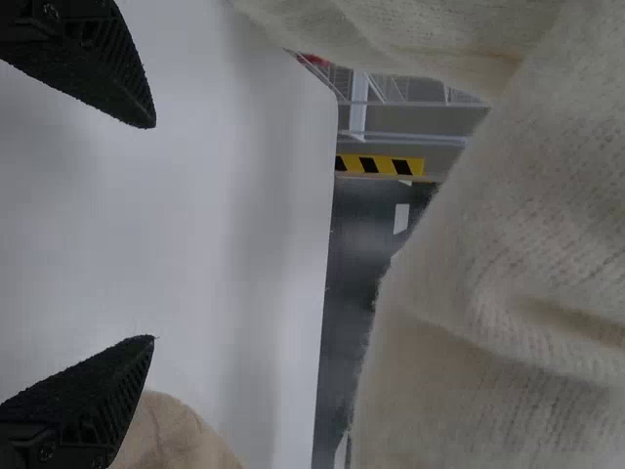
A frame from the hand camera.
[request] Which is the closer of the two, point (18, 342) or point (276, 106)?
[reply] point (18, 342)
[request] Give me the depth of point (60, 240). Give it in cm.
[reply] 20.3
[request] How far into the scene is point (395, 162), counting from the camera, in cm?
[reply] 214.4
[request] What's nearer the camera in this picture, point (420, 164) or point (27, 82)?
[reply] point (27, 82)
